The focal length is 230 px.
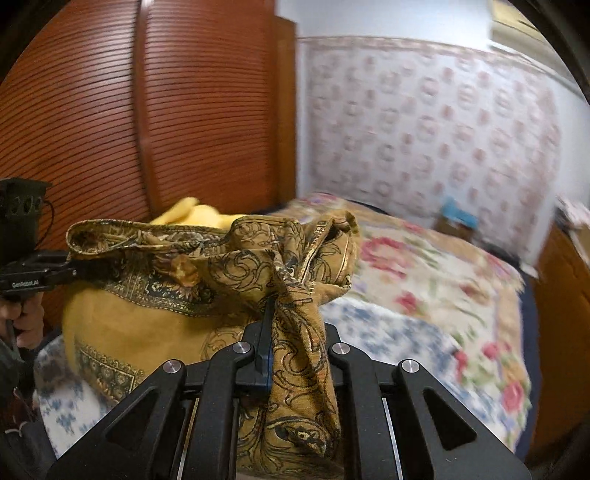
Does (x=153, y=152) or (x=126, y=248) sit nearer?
(x=126, y=248)

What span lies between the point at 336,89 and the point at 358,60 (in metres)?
0.361

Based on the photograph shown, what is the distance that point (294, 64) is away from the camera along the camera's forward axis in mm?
1559

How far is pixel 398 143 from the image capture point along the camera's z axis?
1.549 meters

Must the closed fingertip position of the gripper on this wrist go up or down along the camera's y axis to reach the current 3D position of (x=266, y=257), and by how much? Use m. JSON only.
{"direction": "up", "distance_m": 0.030}

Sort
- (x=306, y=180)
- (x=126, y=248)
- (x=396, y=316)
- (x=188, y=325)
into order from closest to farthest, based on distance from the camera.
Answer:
(x=188, y=325), (x=126, y=248), (x=396, y=316), (x=306, y=180)

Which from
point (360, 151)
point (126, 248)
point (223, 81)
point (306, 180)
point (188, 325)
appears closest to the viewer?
point (188, 325)

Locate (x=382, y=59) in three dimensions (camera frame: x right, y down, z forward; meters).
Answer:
(0.740, -1.482, 1.246)

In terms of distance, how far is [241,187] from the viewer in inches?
44.03

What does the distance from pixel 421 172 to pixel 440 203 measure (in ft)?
0.946

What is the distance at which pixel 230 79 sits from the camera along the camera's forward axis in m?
0.810

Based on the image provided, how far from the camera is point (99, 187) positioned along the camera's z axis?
23.12 inches

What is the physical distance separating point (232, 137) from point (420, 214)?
5.123 ft

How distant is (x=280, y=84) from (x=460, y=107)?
1.316 m

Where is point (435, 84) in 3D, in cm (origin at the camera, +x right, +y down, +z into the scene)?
(108.7, -119.7, 111.0)

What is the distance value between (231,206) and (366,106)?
140.8cm

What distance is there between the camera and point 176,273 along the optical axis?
0.587 feet

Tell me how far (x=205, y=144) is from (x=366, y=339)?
0.948 meters

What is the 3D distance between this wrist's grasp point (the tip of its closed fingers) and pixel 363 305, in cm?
60.7

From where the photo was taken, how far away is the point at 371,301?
69.4cm

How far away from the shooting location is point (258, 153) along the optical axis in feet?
3.707

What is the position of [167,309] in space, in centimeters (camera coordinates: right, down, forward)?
(-10.1, 5.4, 16.1)

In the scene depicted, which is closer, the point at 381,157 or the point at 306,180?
the point at 381,157

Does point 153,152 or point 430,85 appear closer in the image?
point 153,152

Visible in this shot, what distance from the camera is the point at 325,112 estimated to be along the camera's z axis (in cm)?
181.5

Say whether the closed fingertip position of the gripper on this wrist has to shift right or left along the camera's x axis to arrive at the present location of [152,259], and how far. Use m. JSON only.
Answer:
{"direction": "left", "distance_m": 0.124}

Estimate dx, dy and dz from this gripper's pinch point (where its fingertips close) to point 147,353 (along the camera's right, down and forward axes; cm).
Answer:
(-11.1, 4.7, 0.4)
